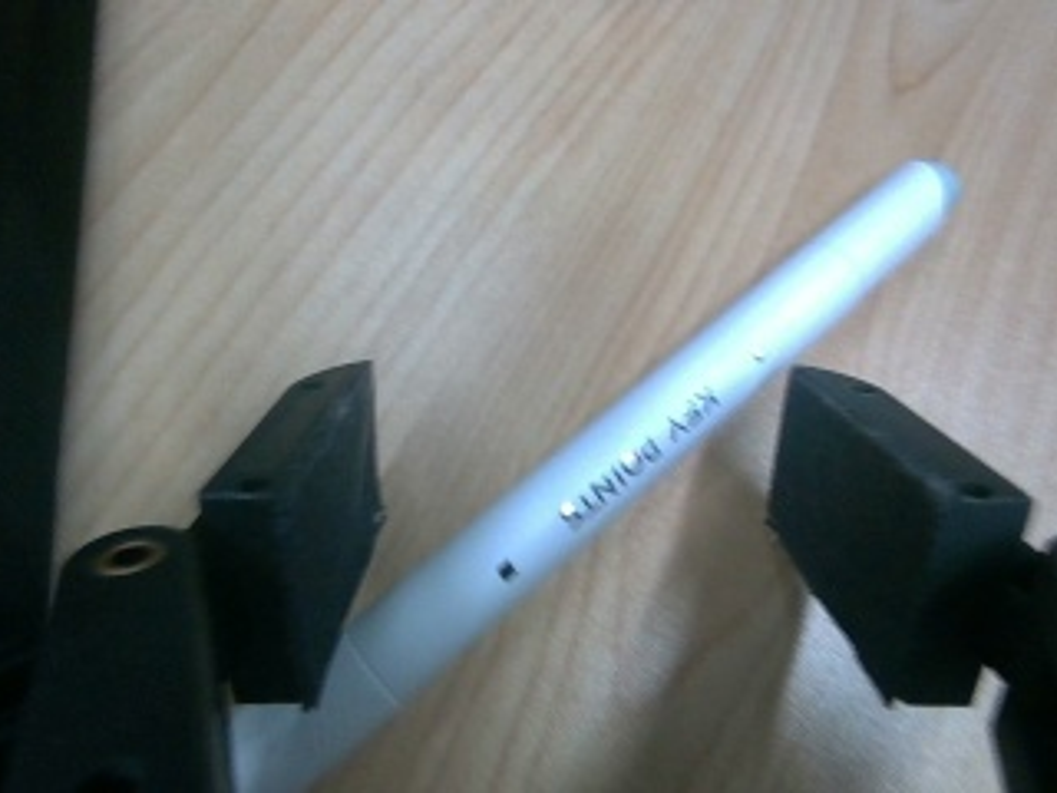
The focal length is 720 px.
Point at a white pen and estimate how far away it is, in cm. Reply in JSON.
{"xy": [407, 636], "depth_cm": 9.5}
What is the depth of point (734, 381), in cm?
11.1
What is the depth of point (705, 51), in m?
0.145
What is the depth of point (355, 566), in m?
0.084
